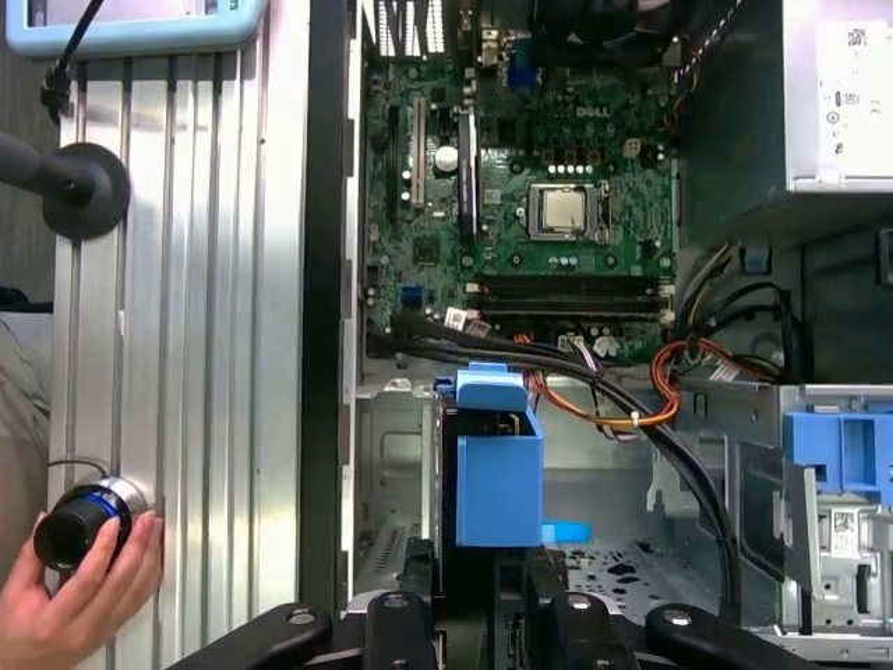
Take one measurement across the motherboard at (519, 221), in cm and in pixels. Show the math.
True size ≈ 22.0 cm
Endpoints: (519, 333), (521, 38)
Size in pixels = sqrt((521 - 519)^2 + (333 - 38)^2) = 295 px
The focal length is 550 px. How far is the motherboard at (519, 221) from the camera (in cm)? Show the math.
Depth = focal length * true size / size in pixels = 550 * 22.0 / 295 = 41.0 cm
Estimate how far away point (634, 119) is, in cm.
44.0
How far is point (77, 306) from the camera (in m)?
0.47
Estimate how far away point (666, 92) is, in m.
0.44
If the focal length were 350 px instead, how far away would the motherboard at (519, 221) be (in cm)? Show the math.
Depth = focal length * true size / size in pixels = 350 * 22.0 / 295 = 26.1 cm
